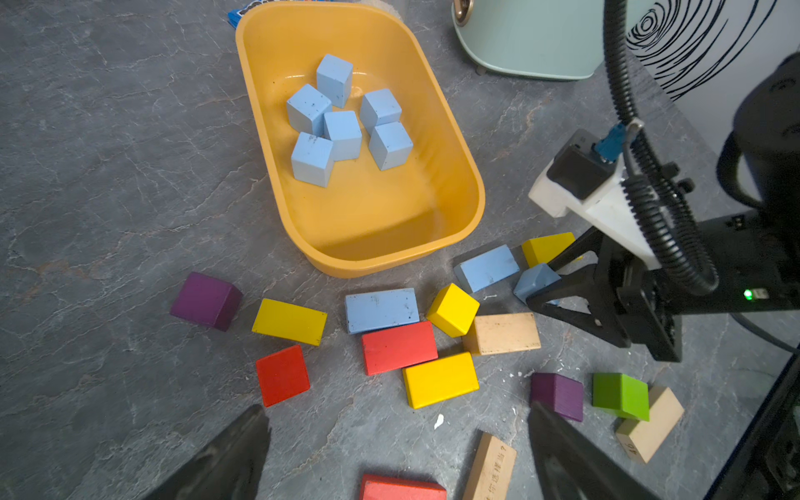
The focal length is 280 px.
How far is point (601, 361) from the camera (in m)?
0.286
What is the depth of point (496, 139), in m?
0.356
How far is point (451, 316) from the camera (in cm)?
23.0
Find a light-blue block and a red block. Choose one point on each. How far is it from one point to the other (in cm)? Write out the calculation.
Light-blue block: pixel (379, 309), depth ~ 23.2 cm
Red block: pixel (398, 348), depth ~ 22.6 cm
Difference in the image plane ~ 3.2 cm
Depth difference = 23.2 - 22.6 = 0.6 cm
Distance = sqrt(difference in the image plane**2 + depth difference**2) = sqrt(3.2**2 + 0.6**2) = 3.3 cm
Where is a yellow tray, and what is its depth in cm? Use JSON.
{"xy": [371, 223], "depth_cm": 26.9}
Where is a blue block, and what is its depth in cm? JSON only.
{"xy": [334, 71], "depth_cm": 28.1}
